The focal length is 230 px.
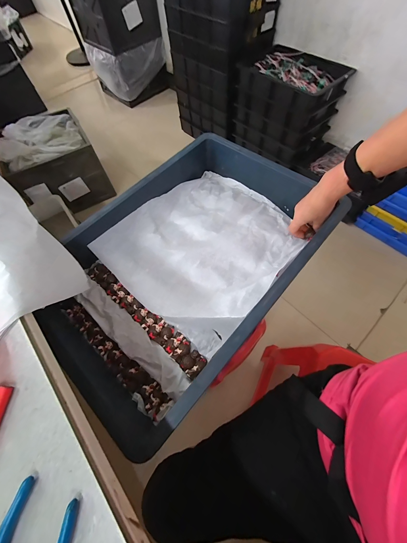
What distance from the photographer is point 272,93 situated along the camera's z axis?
1.039 metres

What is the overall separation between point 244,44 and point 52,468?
155.4cm

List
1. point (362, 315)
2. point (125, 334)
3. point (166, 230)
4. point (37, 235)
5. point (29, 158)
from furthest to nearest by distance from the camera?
point (29, 158)
point (362, 315)
point (166, 230)
point (125, 334)
point (37, 235)

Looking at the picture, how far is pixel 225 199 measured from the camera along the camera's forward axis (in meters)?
0.592

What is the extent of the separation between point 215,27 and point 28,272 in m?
1.337

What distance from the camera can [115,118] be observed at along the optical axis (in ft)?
5.672

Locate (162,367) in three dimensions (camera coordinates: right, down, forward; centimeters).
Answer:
(-7.5, 17.6, 41.3)

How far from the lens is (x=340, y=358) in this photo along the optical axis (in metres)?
0.479

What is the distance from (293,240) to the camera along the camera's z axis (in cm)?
53.0

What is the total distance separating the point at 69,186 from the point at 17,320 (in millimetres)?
1176

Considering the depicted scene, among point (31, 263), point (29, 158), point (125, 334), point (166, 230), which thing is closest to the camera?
point (31, 263)

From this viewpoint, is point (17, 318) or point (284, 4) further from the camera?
point (284, 4)

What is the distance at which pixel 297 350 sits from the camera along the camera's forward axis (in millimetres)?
631

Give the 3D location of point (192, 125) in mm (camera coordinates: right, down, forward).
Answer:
(-72, -995, 1531)

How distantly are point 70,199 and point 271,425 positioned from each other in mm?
1352

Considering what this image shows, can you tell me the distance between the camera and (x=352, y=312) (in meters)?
1.014

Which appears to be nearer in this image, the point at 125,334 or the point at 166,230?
the point at 125,334

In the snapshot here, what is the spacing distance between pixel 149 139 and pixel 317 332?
1.842 m

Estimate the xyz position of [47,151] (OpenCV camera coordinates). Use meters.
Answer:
(-0.772, -0.590, 1.111)

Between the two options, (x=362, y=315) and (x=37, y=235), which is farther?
(x=362, y=315)

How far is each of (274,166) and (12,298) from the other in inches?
21.28

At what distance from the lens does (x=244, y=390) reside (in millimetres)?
835

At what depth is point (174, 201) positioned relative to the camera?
59.8 centimetres
